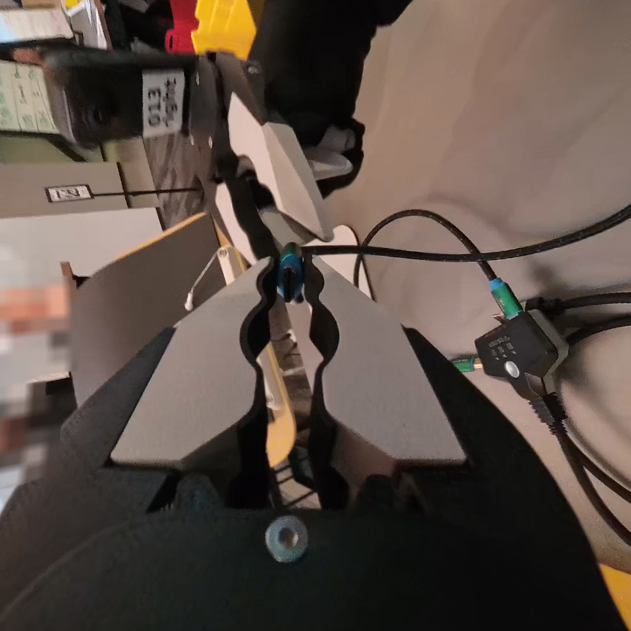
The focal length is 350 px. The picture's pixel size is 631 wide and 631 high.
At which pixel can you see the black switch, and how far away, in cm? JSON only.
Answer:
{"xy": [518, 349], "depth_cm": 29.5}

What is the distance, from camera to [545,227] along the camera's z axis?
29.7 cm

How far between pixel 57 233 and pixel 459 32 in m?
4.969

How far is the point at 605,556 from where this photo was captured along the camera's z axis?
33.0cm

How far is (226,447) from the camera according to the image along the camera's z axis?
0.068 meters

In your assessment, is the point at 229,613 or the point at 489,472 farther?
the point at 489,472

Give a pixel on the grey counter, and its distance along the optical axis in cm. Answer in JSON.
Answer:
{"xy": [549, 106], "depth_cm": 27.3}

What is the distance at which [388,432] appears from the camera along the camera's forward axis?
70 millimetres

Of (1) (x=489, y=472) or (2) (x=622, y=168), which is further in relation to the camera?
(2) (x=622, y=168)

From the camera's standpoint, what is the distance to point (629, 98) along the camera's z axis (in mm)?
237

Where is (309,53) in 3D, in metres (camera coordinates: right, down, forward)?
(-0.005, -0.167, 0.212)

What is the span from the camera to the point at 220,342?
0.088 meters

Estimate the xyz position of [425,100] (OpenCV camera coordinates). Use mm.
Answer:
(110, -220, 351)

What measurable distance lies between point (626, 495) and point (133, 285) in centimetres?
57.0

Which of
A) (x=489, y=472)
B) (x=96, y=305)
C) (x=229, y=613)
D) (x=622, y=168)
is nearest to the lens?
(x=229, y=613)

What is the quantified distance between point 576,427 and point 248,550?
36.0 centimetres

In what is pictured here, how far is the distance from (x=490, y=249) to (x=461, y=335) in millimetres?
98

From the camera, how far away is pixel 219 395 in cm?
7.5

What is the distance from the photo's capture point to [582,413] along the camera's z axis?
1.027ft
